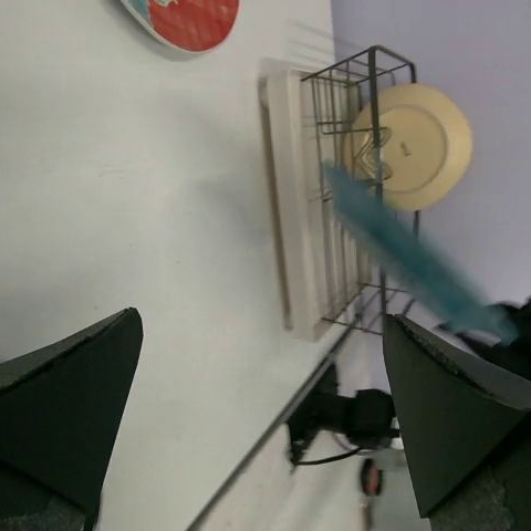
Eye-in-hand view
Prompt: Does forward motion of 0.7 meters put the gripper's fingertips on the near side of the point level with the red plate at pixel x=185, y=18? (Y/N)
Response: N

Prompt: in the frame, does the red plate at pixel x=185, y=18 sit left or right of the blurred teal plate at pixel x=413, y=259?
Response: left

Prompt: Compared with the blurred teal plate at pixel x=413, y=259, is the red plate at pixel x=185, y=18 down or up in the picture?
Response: up

